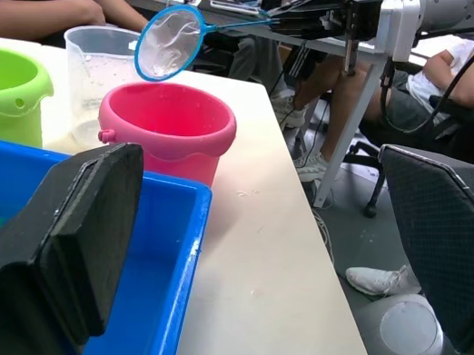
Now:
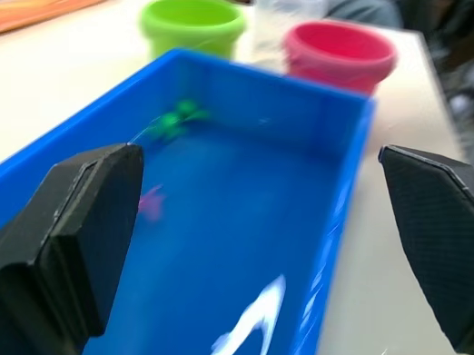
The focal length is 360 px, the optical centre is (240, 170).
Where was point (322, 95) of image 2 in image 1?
[148, 185]
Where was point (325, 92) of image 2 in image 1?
[151, 181]
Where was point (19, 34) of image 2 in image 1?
out of view
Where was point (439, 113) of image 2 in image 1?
[290, 172]
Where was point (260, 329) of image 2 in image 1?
out of view
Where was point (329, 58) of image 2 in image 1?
[155, 134]
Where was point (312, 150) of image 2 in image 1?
[144, 251]
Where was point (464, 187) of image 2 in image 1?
on the gripper
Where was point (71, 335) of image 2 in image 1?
on the gripper
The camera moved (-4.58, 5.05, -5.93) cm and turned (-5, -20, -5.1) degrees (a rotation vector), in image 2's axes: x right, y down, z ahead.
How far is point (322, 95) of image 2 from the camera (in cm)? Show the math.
Same point in image 1: (148, 185)
Lens distortion: small
Corrected for the turn = (148, 185) rotated by (5, 20, 5.1) degrees = (276, 151)
Shift in y = 151 - 95 = 56 px
Pixels from centre = 151 - 170 = -19 px
Depth = (focal length * move down - pixels from centre * move ahead) / shift = (360 * 5.05 - (-19) * (-5.93)) / 56 = (1818 - 112.67) / 56 = 1705.33 / 56 = 30.5 cm
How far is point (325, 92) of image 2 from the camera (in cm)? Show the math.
Same point in image 1: (151, 181)
Lens distortion: small
Corrected for the turn = (151, 181) rotated by (5, 20, 5.1) degrees = (279, 147)
Shift in y = 147 - 92 = 55 px
Pixels from centre = 147 - 170 = -23 px
Depth = (focal length * move down - pixels from centre * move ahead) / shift = (360 * 5.05 - (-23) * (-5.93)) / 55 = (1818 - 136.39) / 55 = 1681.61 / 55 = 30.6 cm
